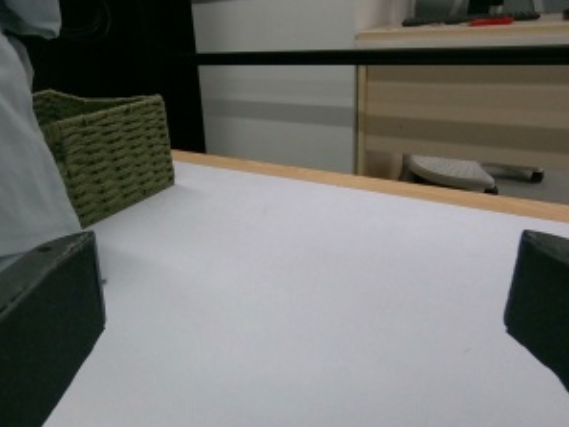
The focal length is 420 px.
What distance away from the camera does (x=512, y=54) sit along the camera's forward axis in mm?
977

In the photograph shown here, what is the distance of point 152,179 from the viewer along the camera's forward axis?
52.8cm

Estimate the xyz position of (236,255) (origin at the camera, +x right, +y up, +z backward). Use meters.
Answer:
(-0.045, -0.040, -0.389)

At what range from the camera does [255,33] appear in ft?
5.260

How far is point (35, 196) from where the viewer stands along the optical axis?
11.88 inches

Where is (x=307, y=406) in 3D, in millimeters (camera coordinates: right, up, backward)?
(13, -110, -235)

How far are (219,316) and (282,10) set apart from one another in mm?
1464

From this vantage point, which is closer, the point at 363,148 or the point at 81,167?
the point at 81,167

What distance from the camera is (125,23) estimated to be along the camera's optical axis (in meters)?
1.508

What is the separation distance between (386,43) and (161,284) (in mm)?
1317

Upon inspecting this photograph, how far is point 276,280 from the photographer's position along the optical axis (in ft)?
1.149

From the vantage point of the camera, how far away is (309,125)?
166.5cm

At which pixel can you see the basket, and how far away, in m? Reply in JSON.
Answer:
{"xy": [113, 152], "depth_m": 0.473}

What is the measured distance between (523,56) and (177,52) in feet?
3.620

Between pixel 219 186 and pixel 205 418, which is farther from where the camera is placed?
pixel 219 186

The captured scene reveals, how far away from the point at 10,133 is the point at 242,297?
0.211m

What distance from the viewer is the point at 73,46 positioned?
143.7 cm

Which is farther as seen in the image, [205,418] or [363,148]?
[363,148]
